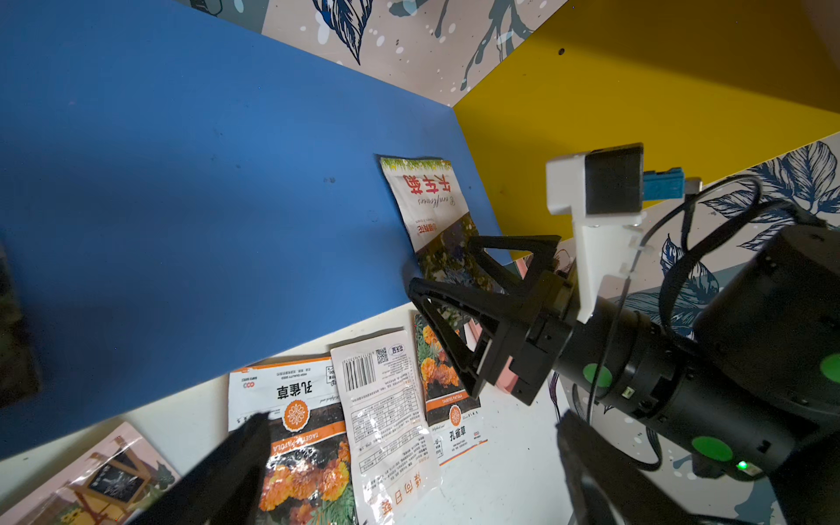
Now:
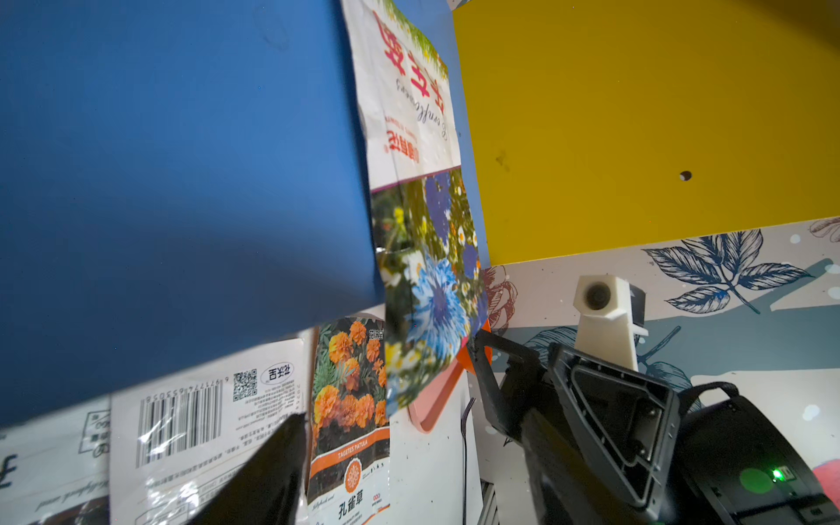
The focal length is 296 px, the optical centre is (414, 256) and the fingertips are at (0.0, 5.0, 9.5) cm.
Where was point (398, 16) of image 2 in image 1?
[414, 164]
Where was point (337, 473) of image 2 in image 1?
[444, 412]
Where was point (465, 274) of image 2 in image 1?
[479, 272]
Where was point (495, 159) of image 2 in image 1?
[498, 192]
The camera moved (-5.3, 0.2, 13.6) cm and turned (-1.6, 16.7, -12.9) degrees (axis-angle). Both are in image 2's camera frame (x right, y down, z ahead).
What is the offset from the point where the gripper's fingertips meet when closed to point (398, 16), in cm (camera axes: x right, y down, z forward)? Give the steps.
Match in image 1: (414, 164)
Lens distortion: small
With the camera's turn undone = (414, 164) rotated by (1.6, -16.7, 12.9) degrees = (349, 144)
Shift in y = 144 - 16 = 128 px
Pixels from centre = 144 - 256 = -112 px
Depth = (focal length * move down - pixels from centre * move ahead) / shift = (296 * 0.2 - (-112) * 13.6) / 128 = (59.2 - (-1523.2)) / 128 = 1582.4 / 128 = 12.4 cm
Right of the camera ≈ -0.7 cm
Down from the camera ≈ -9.5 cm
Offset = (right, down, depth) - fingertips = (-0.7, -9.5, 12.4) - (0.0, 5.0, 9.5) = (-0.7, -14.5, 2.9) cm
Between the fingers? no
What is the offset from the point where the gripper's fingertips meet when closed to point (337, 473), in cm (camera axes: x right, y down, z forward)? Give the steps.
Match in image 1: (444, 412)
Lens distortion: small
With the camera's turn undone = (444, 412) rotated by (1.6, -16.7, 12.9) degrees = (322, 399)
Shift in y = 399 - 473 = -74 px
Pixels from centre = 399 - 256 = 143 px
Depth = (focal length * move down - pixels from centre * move ahead) / shift = (296 * 0.2 - 143 * 13.6) / (-74) = (59.2 - 1944.8) / (-74) = -1885.6 / (-74) = 25.5 cm
Right of the camera ≈ -6.6 cm
Down from the camera ≈ 17.6 cm
Offset = (right, down, depth) - fingertips = (-6.6, 17.6, 25.5) - (0.0, 5.0, 9.5) = (-6.6, 12.6, 16.0) cm
Between the fingers? no
